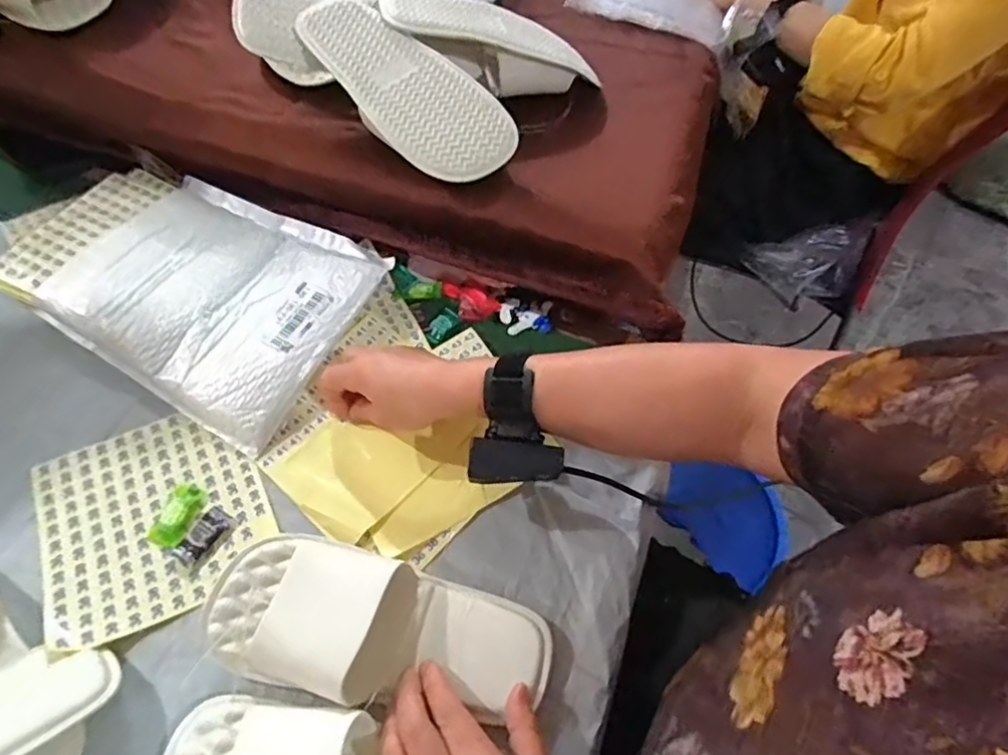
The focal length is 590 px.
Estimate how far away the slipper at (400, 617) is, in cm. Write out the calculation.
Edges: (212, 590), (546, 686)
True size across the view ≈ 24.0 cm
Apparent size = √((546 − 212)² + (686 − 590)²) = 348 px
Depth = focal length × true size / apparent size = 590 × 24.0 / 348 = 40.7 cm
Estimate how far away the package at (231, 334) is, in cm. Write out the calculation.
Edges: (68, 263), (291, 412)
True size across the view ≈ 25.5 cm
Apparent size = √((291 − 68)² + (412 − 263)²) = 268 px
Depth = focal length × true size / apparent size = 590 × 25.5 / 268 = 56.1 cm
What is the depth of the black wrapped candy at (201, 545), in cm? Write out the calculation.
Edges: (175, 564), (227, 513)
True size across the view ≈ 5.5 cm
Apparent size = √((227 − 175)² + (564 − 513)²) = 73 px
Depth = focal length × true size / apparent size = 590 × 5.5 / 73 = 44.5 cm
